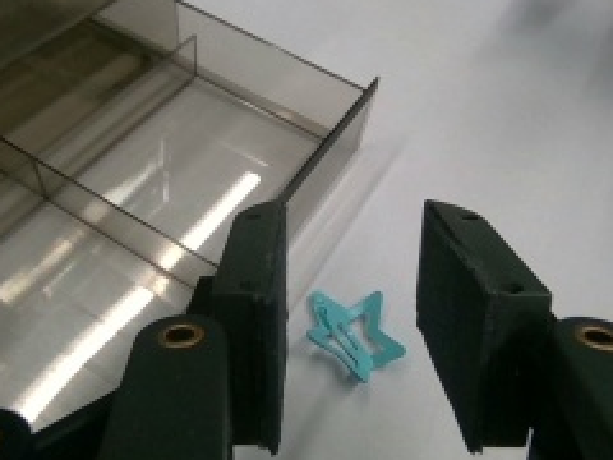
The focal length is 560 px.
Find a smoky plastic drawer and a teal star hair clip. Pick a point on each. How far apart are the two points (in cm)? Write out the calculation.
Smoky plastic drawer: at (149, 185), depth ≈ 17.1 cm
Teal star hair clip: at (353, 336), depth ≈ 14.6 cm
Gap across the image ≈ 7.4 cm
Depth gap = 17.1 - 14.6 = 2.5 cm
Straight-line distance = √(gap across the image² + depth gap²) = √(7.4² + 2.5²) = 7.8 cm
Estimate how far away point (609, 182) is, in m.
0.200
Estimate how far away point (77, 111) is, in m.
0.187
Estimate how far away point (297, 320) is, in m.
0.149
